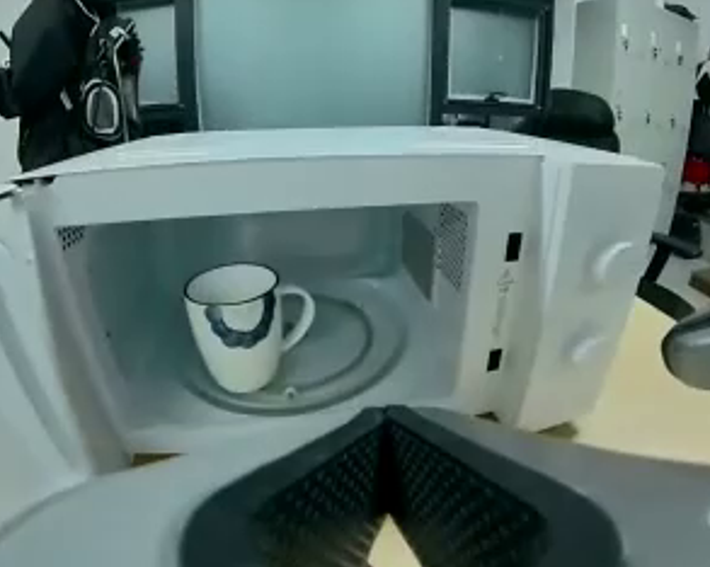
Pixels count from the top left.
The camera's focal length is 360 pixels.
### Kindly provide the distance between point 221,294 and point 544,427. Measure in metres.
About 0.306m, straight-line.

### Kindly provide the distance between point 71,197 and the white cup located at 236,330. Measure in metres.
About 0.146m, straight-line.

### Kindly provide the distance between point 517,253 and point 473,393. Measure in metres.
About 0.131m, straight-line.

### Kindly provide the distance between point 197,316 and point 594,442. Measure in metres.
About 0.369m, straight-line.

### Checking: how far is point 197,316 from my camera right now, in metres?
Depth: 0.271m.

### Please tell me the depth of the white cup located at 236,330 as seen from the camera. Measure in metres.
0.274m.

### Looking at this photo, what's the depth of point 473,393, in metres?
About 0.306m.

